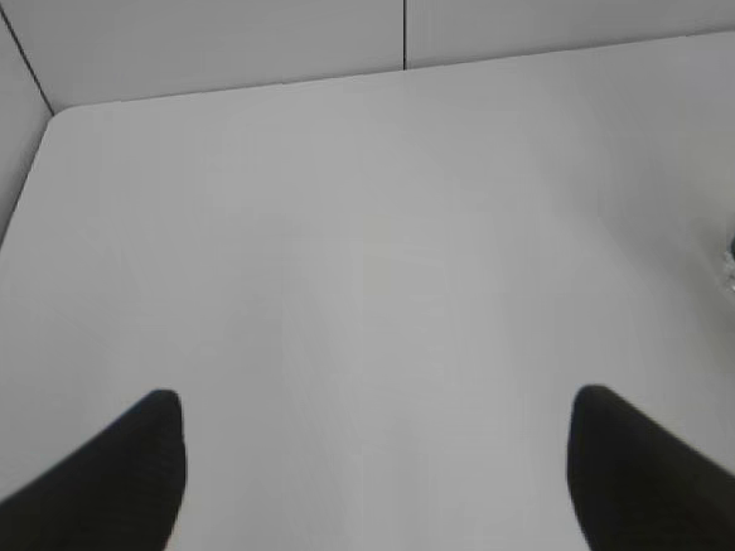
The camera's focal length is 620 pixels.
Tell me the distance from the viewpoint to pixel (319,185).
58.4 cm.
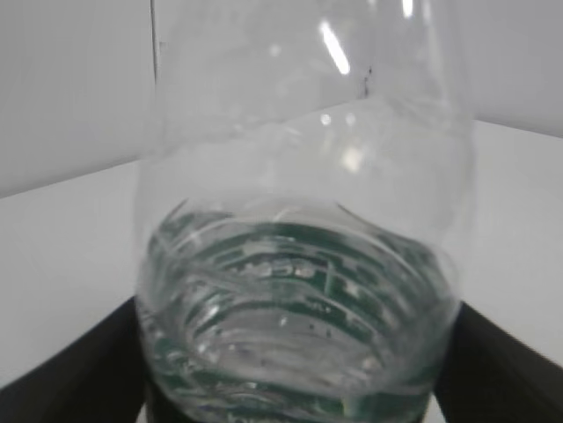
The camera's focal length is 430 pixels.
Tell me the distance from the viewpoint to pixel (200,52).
41.2 cm.
